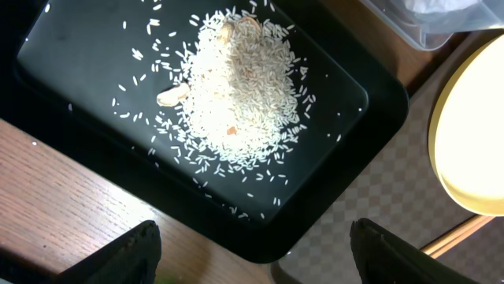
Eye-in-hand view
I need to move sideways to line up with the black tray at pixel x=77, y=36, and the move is 13 centimeters left.
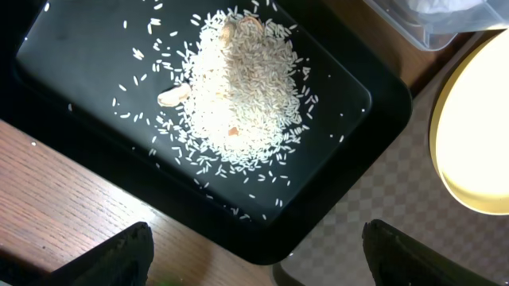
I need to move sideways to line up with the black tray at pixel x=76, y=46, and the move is 13 centimeters left.
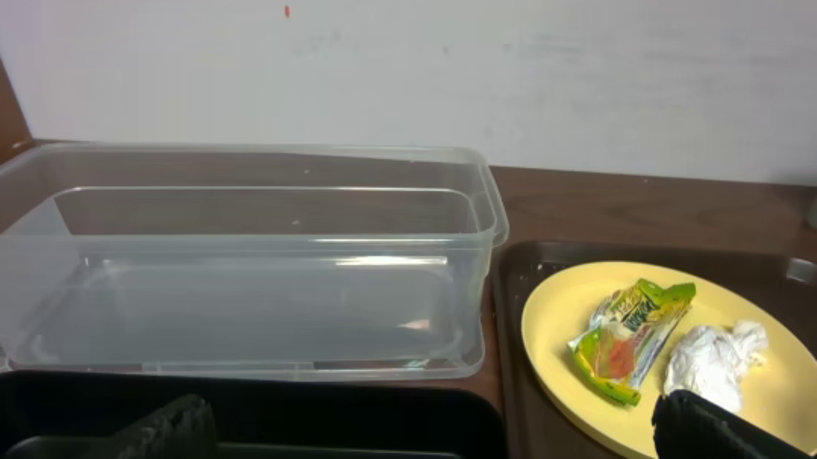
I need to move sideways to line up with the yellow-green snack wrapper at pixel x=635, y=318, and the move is 15 centimeters right.
